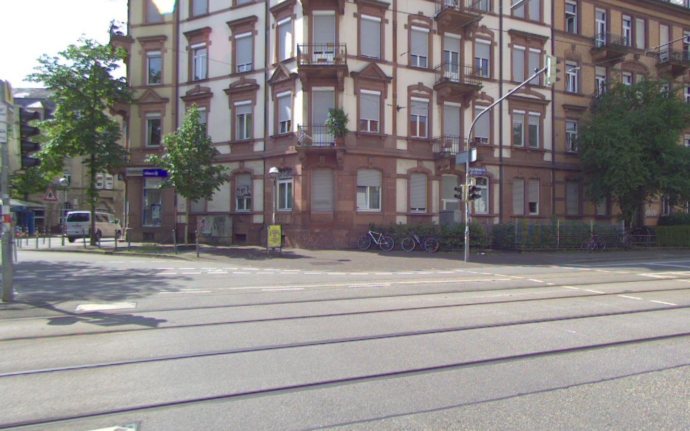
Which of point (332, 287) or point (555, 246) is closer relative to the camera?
point (332, 287)

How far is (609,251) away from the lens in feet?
68.3

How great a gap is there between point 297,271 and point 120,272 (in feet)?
15.5

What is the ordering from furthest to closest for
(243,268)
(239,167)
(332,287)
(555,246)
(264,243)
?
1. (239,167)
2. (264,243)
3. (555,246)
4. (243,268)
5. (332,287)

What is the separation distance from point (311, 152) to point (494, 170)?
422 inches

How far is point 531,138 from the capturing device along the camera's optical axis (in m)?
27.7

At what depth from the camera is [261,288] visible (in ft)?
31.7

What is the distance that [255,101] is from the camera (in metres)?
25.3

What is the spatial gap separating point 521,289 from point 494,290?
2.00 ft

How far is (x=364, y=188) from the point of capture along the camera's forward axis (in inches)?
928

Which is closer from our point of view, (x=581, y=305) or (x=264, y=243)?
(x=581, y=305)

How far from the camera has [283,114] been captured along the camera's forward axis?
24.0 metres

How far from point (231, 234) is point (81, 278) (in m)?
14.4

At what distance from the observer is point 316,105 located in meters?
23.0

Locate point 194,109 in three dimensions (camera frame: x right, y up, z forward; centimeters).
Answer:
(-702, 477, 2231)

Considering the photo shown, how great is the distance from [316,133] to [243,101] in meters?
5.37

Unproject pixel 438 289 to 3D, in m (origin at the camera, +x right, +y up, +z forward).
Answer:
(1.97, -1.49, 9.88)

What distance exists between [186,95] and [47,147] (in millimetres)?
7522

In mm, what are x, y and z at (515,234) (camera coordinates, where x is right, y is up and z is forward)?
(8057, -868, 22047)

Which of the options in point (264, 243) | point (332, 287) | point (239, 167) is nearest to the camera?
point (332, 287)

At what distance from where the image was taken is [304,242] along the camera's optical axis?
22697mm

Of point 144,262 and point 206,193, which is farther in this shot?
point 206,193

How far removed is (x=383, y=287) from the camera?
32.4ft
